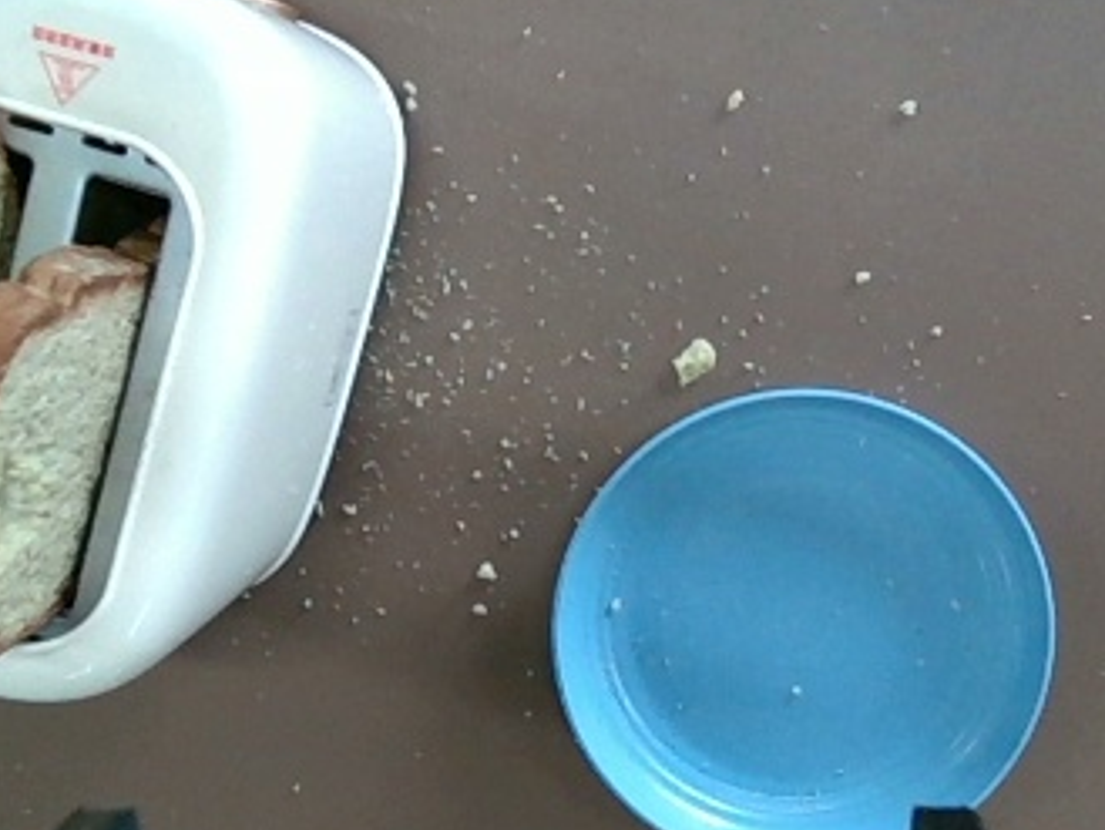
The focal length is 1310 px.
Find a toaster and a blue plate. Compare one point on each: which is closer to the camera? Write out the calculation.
Toaster: at (149, 95), depth ≈ 36.0 cm
Blue plate: at (807, 613), depth ≈ 52.8 cm
Depths: 36.0 < 52.8
Closer to the camera: toaster
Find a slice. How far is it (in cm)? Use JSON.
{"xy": [8, 431], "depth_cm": 31.2}
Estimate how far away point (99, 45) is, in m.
0.359
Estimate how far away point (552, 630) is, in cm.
51.3
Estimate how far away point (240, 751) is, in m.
0.547
